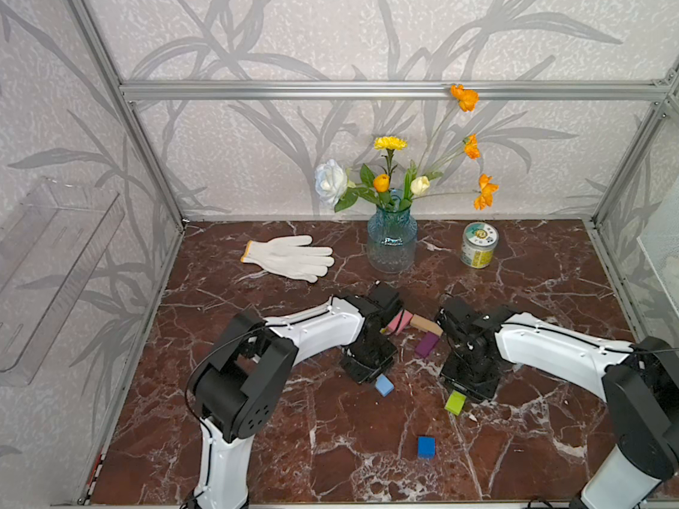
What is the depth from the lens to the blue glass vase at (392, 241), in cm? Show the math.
Edges: (368, 241), (416, 241)
True size ≈ 11.4 cm
Size in pixels = 416 − 368 = 48 px
Focal length ≈ 440 px
Depth = focal length × true size ÷ size in pixels = 440 × 11.4 ÷ 48 = 104.5 cm
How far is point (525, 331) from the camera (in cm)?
61.6
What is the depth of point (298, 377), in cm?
93.6
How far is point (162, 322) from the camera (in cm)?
102.7
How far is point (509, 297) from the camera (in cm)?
106.8
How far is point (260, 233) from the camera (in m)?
1.205
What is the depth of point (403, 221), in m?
1.019
